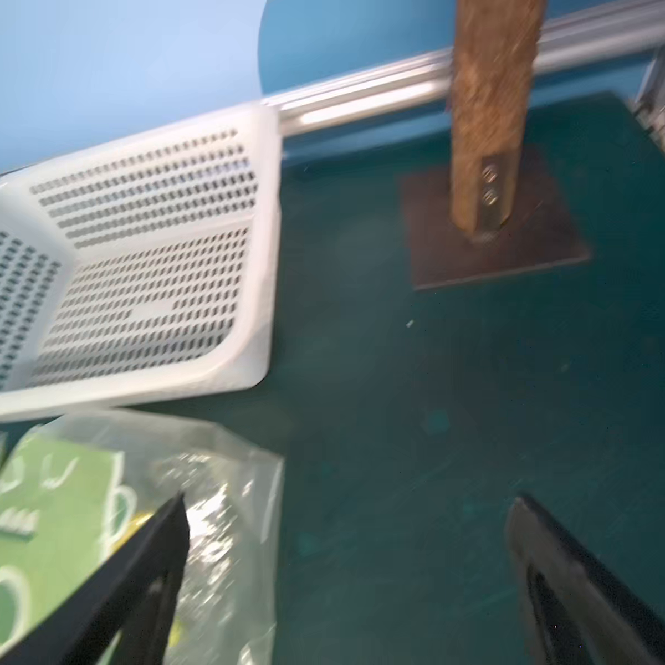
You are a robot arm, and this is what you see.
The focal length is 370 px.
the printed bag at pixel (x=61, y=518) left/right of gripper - left
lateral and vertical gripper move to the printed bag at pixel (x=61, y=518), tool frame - left: 6.5 in; down: 4.3 in
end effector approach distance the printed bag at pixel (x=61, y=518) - 3.2 in
